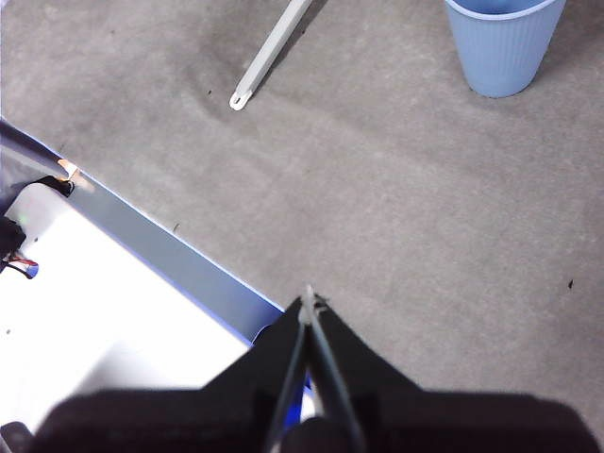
What's the depth of the cup in this frame? No need to be exact. Spell it out. Write "none" for anything that's not in the picture.
Answer:
Eleven inches.
